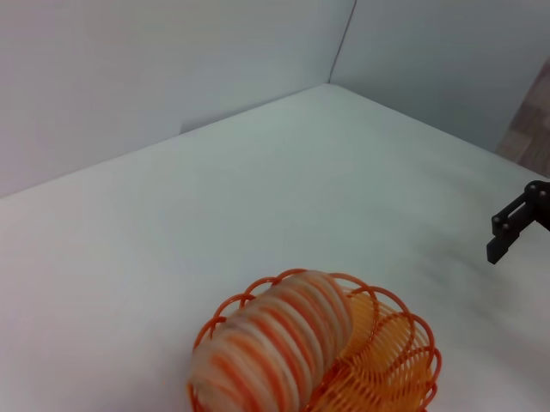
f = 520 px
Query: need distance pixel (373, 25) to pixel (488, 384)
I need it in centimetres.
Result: ~60.9 centimetres.
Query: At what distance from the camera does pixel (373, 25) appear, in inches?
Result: ~32.7 inches.
